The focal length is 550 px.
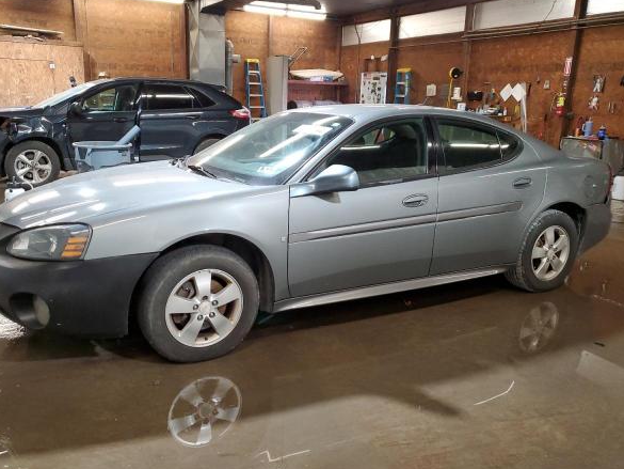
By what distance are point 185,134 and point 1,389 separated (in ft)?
19.2

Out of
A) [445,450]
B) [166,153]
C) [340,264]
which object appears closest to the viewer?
[445,450]

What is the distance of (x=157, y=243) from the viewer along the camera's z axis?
2.68 m

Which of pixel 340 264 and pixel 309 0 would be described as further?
pixel 309 0

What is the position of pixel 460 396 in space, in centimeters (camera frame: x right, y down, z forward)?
(72, 79, 268)

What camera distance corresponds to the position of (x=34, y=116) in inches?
284

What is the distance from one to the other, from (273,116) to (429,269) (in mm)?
1542

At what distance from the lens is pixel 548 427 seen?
244 centimetres

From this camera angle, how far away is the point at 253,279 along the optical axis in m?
2.94

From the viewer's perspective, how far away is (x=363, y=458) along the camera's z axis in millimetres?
2174

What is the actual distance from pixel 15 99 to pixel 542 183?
10678 millimetres

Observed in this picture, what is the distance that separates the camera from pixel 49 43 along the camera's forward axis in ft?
36.3

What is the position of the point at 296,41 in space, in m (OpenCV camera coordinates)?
(-0.45, -5.38, 15.35)

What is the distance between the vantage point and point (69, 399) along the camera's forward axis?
2512 millimetres

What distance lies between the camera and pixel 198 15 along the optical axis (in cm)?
1255

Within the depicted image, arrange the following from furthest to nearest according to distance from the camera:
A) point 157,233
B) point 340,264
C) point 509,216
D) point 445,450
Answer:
point 509,216, point 340,264, point 157,233, point 445,450

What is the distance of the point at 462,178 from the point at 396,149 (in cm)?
46

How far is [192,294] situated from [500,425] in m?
1.61

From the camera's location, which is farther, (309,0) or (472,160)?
(309,0)

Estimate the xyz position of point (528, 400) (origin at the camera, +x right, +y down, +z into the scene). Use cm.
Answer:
(106, 81, 268)

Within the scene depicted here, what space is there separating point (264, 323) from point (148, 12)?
11.8m

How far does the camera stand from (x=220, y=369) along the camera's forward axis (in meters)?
2.84

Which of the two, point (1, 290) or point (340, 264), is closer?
point (1, 290)
